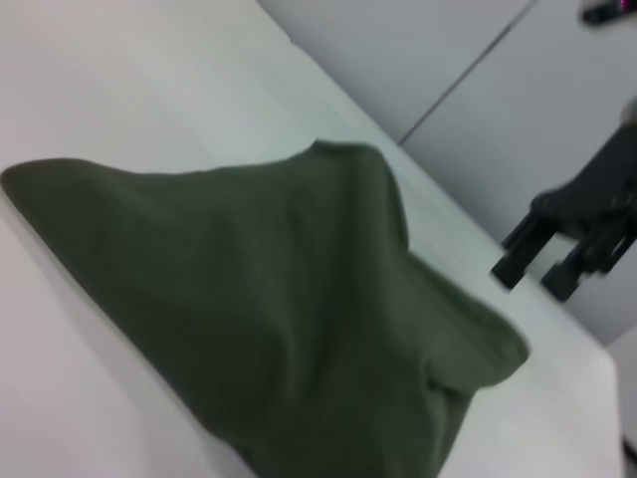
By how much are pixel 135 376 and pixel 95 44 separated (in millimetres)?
276

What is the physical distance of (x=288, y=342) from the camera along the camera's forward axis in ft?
0.848

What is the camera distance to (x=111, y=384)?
0.227 metres

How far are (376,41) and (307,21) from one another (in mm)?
104

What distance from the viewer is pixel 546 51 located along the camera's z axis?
743 mm

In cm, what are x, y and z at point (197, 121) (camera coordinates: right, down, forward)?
(-8.3, -8.8, 44.4)

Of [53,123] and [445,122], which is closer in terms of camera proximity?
[53,123]

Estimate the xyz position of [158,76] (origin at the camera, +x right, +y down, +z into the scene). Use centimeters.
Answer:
(-11.4, -12.4, 45.5)

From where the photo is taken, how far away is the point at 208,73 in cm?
52.9

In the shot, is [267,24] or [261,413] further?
[267,24]

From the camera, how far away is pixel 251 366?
252 mm

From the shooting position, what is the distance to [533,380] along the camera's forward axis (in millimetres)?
514

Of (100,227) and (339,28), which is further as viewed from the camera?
(339,28)

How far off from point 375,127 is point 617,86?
0.287 m

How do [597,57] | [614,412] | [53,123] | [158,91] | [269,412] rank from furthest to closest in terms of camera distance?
[597,57] → [614,412] → [158,91] → [53,123] → [269,412]

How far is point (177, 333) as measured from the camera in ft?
0.840

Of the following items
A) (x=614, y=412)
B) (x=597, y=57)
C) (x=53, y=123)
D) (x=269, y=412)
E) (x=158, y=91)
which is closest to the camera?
(x=269, y=412)

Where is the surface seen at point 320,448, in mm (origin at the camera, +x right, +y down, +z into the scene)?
(4, 81, 239)

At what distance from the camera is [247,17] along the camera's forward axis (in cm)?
75.1

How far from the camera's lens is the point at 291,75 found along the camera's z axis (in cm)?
70.4

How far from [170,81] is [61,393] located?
1.010 ft

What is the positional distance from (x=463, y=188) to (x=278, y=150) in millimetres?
380

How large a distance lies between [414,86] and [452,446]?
0.568 metres
